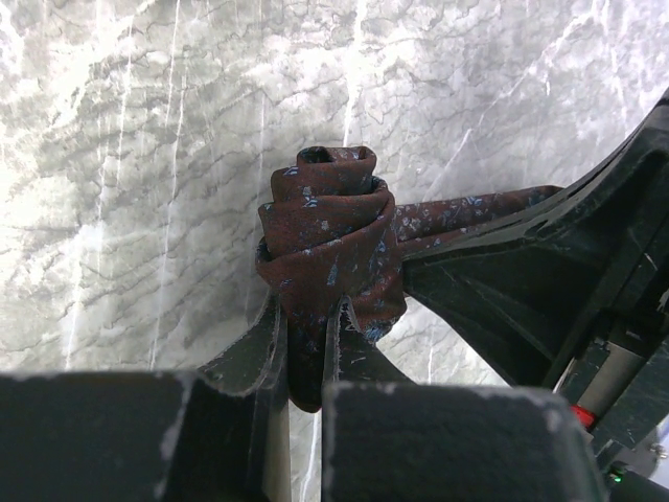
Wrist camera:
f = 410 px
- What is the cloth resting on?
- A grey marble-look surface.
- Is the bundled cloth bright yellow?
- No, it's dark brownish-red.
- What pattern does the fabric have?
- Small bluish floral print.
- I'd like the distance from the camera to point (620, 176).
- Roughly 9.6 cm.
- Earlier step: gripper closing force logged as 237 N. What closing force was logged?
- 237 N
